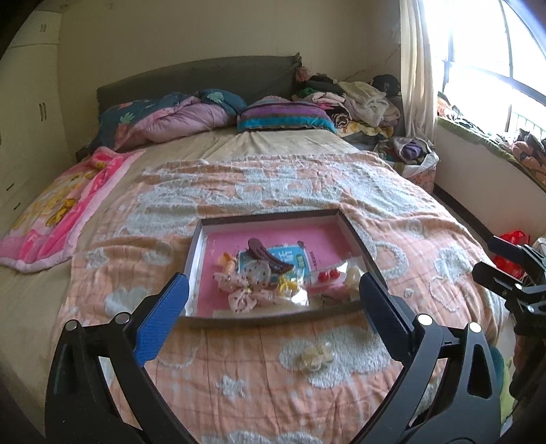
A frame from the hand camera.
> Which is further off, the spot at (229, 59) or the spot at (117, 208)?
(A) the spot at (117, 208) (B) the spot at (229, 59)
(B) the spot at (229, 59)
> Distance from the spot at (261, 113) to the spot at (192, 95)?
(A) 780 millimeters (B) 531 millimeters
(B) 531 millimeters
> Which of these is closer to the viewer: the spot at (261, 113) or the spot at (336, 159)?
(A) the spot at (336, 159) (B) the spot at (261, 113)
(A) the spot at (336, 159)
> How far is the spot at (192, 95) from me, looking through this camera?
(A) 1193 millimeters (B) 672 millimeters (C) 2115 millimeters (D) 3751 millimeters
(A) 1193 millimeters
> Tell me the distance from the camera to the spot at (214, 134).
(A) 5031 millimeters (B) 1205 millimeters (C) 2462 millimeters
(B) 1205 millimeters
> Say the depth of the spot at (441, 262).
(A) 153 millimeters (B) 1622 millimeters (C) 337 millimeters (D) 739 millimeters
(C) 337 millimeters
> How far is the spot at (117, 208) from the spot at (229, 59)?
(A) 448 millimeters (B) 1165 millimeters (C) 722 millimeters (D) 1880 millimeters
(D) 1880 millimeters
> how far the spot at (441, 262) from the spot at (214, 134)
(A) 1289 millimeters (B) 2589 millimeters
(A) 1289 millimeters
